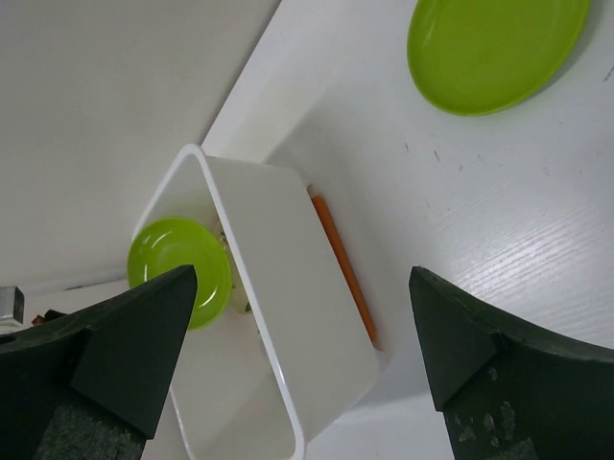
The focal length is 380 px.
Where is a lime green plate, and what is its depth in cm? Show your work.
Location: (481, 55)
Edge pixels: (408, 57), (565, 57)
Apparent span = 565 − 408 = 157 px
True span ≈ 13.6 cm
Distance from the camera = focal length × true span ÷ apparent span = 380 × 13.6 ÷ 157 = 32.9 cm
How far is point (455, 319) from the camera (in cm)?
10.1
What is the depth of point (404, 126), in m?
0.405
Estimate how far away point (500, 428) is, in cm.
7.7
